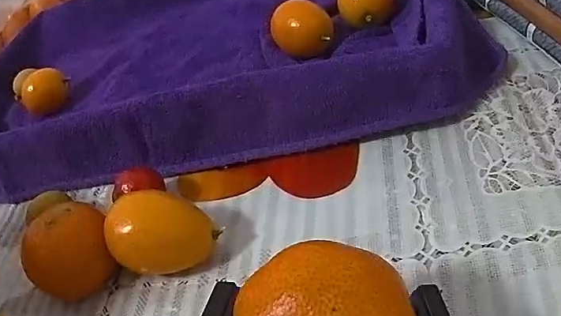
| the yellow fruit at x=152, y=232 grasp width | 0.030 meters |
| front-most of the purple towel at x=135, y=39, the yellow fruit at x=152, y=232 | The yellow fruit |
